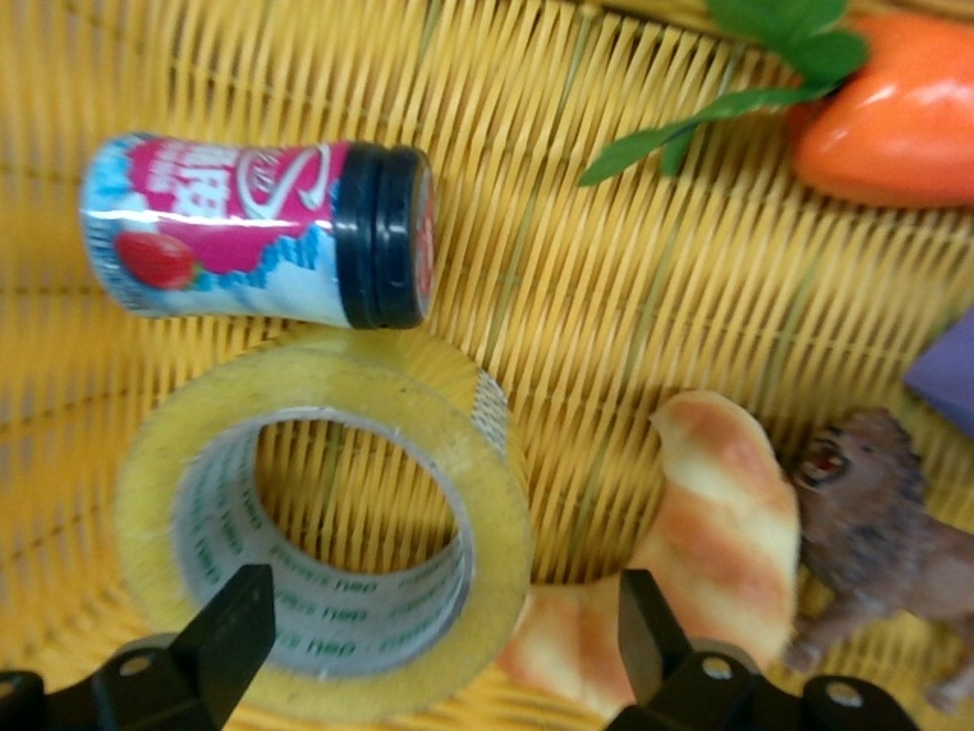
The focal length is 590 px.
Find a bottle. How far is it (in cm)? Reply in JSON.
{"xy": [259, 229], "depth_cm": 13.8}
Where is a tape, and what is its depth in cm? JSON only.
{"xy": [327, 526], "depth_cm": 21.0}
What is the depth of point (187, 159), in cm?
14.0
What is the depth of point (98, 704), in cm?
9.7
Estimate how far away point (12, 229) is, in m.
0.15
